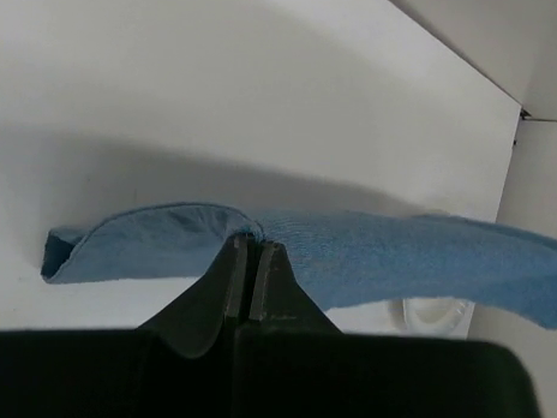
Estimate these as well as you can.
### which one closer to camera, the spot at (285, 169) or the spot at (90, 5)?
spot at (90, 5)

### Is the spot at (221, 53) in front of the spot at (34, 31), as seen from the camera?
no

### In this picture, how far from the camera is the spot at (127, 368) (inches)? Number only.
1.6

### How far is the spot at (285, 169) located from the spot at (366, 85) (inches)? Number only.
6.7

